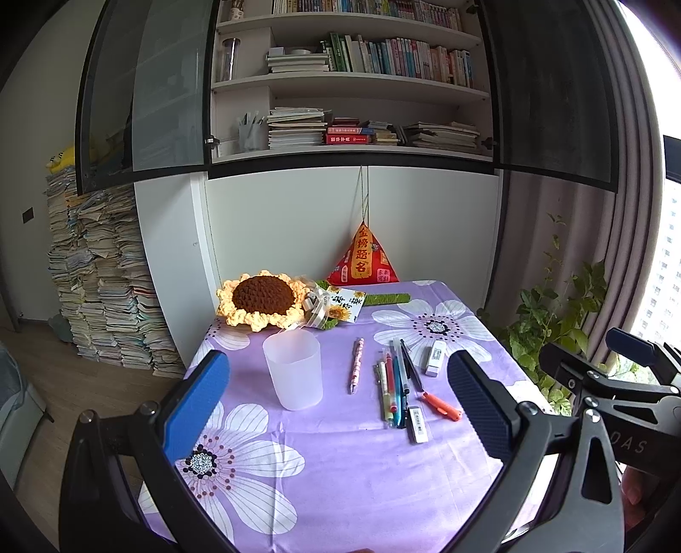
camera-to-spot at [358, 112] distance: 94.9 centimetres
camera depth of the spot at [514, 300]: 87.6 centimetres
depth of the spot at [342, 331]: 50.4 centimetres
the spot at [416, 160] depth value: 77.9 centimetres
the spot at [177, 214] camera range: 67.4 centimetres
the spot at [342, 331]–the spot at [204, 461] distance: 34.5 centimetres
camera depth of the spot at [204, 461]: 23.3 centimetres
